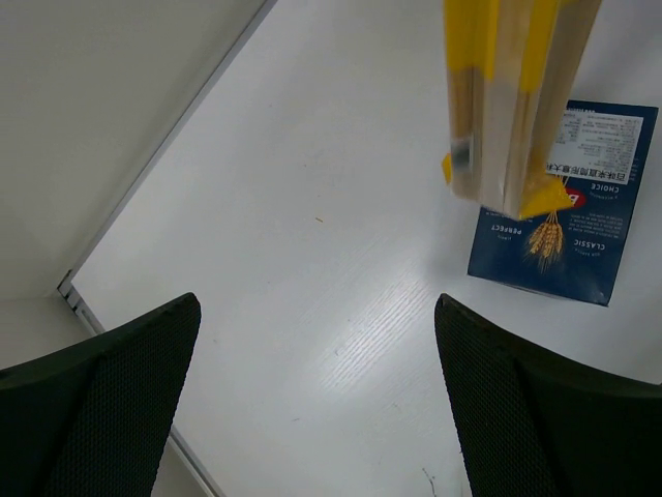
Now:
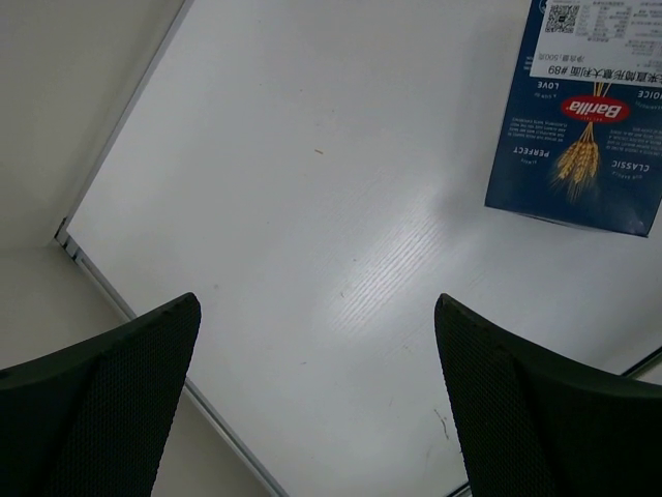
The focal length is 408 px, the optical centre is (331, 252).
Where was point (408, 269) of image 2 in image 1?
[398, 330]
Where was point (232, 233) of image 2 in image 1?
[233, 291]
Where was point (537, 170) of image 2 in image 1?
[512, 245]
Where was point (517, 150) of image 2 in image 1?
[494, 227]
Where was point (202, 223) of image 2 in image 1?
[205, 280]
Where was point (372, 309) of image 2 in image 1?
[364, 367]
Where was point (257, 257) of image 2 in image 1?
[256, 314]
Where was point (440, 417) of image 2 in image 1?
[428, 477]
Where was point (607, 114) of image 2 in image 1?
[568, 201]
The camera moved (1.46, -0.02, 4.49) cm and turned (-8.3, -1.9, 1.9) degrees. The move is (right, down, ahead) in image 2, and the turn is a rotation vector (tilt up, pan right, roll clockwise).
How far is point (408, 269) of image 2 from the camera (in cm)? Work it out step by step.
In image 1: (398, 330)
Lens distortion: small
Corrected for the turn = (398, 330) rotated by (8.3, 1.9, -1.9) degrees = (412, 268)
Disparity in x = 412 - 408 = 4 px, too small to triangulate
Depth ≈ 49.7 cm
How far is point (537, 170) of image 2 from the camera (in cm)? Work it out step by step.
In image 1: (512, 245)
Lens distortion: small
Corrected for the turn = (512, 245) rotated by (8.3, 1.9, -1.9) degrees = (530, 178)
Disparity in y = 178 - 170 = 8 px, too small to triangulate
Depth ≈ 36.5 cm
